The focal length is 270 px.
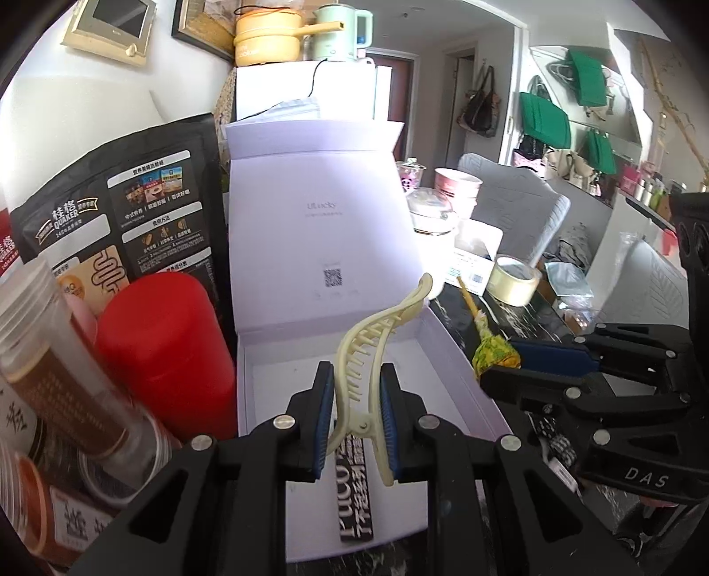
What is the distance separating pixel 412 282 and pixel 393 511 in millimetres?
249

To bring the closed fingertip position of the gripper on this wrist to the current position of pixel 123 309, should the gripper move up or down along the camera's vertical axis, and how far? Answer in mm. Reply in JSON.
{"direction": "up", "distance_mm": 27}

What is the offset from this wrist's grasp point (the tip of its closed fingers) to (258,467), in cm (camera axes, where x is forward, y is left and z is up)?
(-7.1, 2.5, -1.0)

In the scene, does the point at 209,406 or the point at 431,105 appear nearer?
the point at 209,406

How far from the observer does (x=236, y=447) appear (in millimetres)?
70

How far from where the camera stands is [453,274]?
44.7cm

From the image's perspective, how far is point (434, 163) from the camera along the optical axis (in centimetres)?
285.3

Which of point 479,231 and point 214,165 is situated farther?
point 479,231

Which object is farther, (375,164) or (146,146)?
(375,164)

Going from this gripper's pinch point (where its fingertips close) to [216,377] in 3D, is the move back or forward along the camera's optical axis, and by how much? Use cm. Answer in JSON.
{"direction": "forward", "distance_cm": 5.8}

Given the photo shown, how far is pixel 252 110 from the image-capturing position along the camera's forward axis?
2.219 feet

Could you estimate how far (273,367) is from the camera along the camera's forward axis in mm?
298

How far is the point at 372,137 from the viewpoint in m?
0.314

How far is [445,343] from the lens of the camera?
28.9 cm

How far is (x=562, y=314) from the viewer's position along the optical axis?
4.253ft

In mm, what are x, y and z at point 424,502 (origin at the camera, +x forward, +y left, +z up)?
(189, -64, -183)

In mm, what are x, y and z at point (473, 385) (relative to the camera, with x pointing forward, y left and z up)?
(243, -120, -86)

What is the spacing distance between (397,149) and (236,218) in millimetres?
3894

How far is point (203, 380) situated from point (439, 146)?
3.299 meters

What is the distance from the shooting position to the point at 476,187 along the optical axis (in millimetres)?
415

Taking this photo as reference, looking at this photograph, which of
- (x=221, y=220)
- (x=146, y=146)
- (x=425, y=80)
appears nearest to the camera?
(x=146, y=146)

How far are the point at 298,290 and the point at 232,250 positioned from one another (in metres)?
0.086

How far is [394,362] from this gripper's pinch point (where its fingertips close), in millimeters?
198

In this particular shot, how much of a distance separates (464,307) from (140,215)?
17.64 inches

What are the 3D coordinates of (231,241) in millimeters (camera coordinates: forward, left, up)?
(277, 136, 65)

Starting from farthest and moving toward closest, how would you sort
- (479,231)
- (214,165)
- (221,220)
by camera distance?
(479,231) → (221,220) → (214,165)

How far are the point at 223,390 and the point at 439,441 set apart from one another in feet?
0.622
